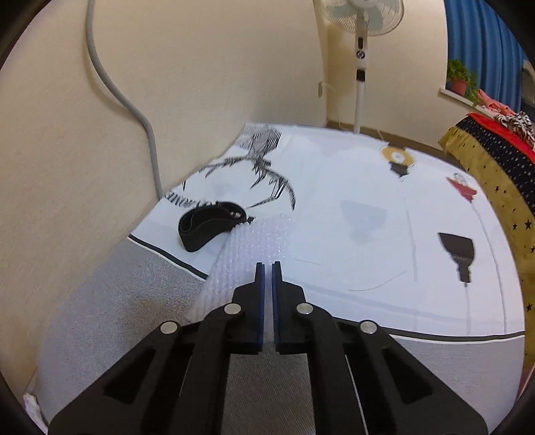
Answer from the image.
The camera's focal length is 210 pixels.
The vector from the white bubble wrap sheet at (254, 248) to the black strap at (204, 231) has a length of 4.8 centimetres.
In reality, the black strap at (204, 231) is 3.2 centimetres wide.
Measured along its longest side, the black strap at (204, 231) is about 6.0 centimetres.
